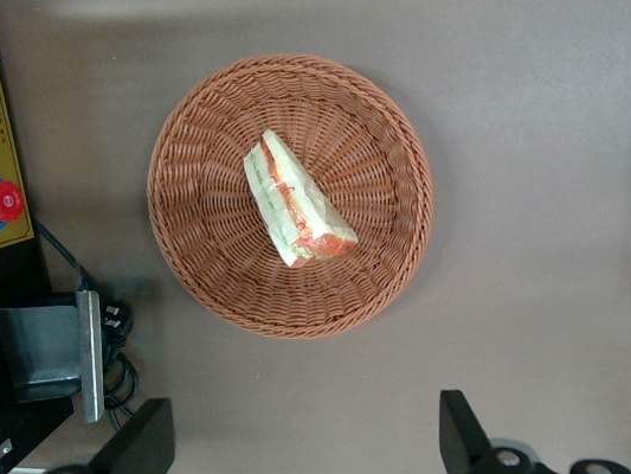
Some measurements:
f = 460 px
Disregarding distance from the camera, which is smaller: the basket at 352,138 or the sandwich?
The sandwich.
To get the basket at 352,138 onto the sandwich, is the required image direction down or up?
Down.
